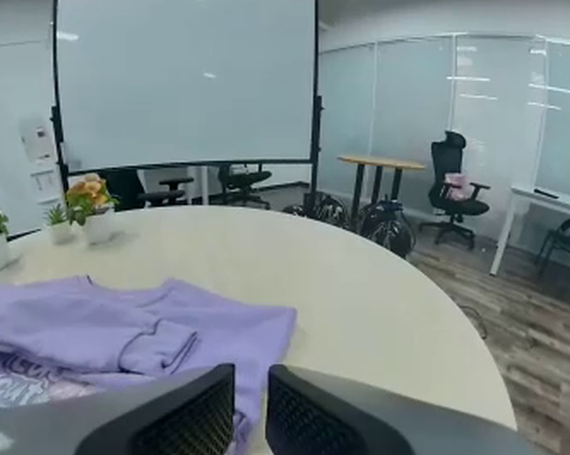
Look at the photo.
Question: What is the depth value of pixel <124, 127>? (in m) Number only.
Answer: 0.97

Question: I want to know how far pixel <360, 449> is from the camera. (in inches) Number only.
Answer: 2

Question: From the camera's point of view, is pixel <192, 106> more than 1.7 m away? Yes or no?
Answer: no

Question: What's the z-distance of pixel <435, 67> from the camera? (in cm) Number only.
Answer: 280

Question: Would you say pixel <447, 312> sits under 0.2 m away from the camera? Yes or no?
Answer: no

